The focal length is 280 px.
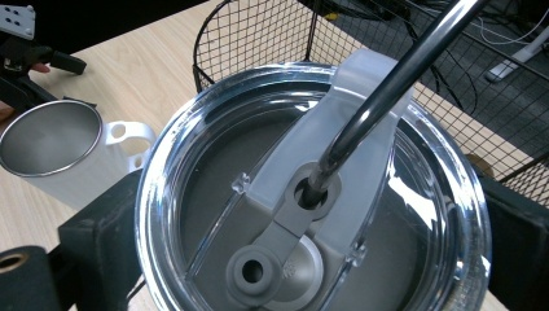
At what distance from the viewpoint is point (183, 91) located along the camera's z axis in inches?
16.82

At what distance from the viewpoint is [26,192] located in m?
0.330

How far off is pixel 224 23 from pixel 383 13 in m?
1.434

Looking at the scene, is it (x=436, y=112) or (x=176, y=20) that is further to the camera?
(x=176, y=20)

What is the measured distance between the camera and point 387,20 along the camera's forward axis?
160.7cm

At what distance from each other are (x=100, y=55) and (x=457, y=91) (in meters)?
1.479

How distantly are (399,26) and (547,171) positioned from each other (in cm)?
145.9

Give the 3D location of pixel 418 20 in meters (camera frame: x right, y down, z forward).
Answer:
(0.847, -0.790, 1.634)

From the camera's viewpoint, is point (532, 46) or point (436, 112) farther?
point (532, 46)

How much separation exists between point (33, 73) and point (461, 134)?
0.661m

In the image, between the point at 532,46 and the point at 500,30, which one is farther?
the point at 500,30

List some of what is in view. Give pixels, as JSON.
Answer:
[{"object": "lidded tumbler", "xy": [311, 195]}]

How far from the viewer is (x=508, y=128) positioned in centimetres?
126.0

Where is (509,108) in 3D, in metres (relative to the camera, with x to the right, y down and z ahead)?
(1.116, -0.223, 1.324)

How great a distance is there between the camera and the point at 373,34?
1.546 metres

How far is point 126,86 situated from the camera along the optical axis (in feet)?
1.406

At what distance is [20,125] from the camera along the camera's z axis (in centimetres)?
26.6

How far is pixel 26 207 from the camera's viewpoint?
32.1 cm
